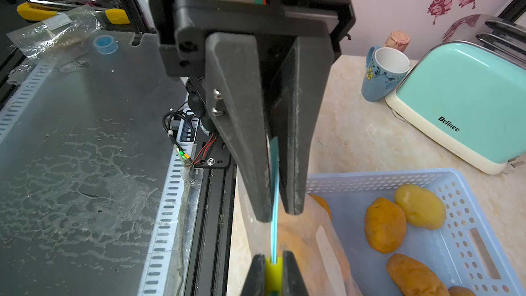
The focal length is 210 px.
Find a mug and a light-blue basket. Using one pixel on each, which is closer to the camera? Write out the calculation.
Mug: pixel (387, 62), depth ~ 50.1 cm
Light-blue basket: pixel (460, 250), depth ~ 36.4 cm
Compare the depths: 36.4 < 50.1
Closer to the camera: light-blue basket
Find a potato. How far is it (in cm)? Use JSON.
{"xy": [420, 285], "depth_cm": 30.4}
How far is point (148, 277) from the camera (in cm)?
33.3
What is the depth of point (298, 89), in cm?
10.5
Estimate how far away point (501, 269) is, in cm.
31.0
